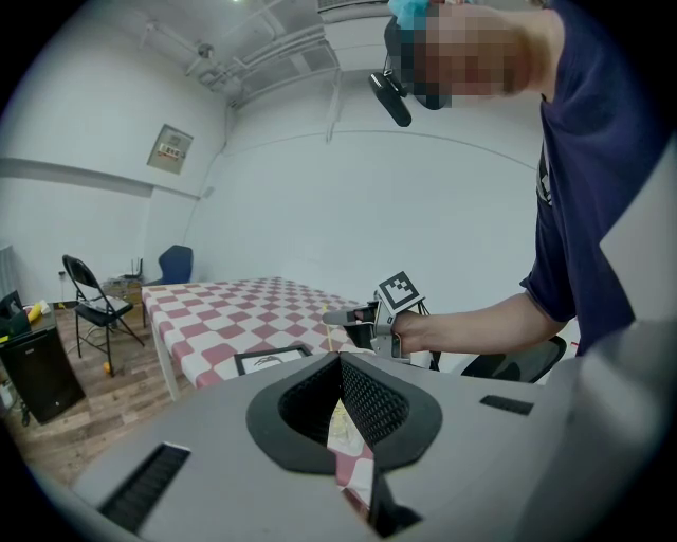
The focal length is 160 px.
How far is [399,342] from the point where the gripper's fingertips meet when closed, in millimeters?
190

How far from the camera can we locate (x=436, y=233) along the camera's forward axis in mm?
963

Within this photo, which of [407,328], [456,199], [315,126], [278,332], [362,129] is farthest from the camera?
[315,126]

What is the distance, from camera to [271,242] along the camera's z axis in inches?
56.43

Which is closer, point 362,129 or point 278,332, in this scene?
point 278,332

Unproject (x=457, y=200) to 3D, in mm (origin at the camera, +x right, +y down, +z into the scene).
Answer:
(825, -490, 896)

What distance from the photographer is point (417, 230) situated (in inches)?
39.63

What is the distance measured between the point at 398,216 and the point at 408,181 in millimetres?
279

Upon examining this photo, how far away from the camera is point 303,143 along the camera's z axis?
1288mm

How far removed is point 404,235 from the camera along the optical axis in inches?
40.83

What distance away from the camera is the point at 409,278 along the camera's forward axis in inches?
10.15

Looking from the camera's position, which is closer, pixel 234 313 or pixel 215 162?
pixel 234 313

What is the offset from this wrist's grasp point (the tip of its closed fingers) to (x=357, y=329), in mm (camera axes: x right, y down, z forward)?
(31, 66, 203)

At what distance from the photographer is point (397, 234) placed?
1.05 meters

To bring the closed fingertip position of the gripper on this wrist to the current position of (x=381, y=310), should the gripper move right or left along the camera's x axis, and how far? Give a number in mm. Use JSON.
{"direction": "right", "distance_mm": 64}

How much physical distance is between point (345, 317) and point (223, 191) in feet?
7.84

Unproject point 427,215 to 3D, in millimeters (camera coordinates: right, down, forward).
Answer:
(616, -384, 975)

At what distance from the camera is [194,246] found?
1988 millimetres

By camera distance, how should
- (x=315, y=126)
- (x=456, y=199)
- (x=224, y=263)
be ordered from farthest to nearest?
(x=224, y=263) → (x=315, y=126) → (x=456, y=199)

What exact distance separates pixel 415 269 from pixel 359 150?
1.04m

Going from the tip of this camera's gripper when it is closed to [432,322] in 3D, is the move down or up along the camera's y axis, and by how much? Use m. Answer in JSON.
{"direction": "down", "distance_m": 0.033}

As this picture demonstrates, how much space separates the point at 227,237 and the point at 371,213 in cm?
166.8

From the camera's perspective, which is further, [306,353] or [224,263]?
[224,263]

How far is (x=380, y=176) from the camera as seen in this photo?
106.9 cm

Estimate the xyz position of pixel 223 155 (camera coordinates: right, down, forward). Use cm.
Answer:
(-170.9, -174.5, 176.2)

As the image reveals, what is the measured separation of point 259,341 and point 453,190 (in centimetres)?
138.6

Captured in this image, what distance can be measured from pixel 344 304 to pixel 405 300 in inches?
31.63
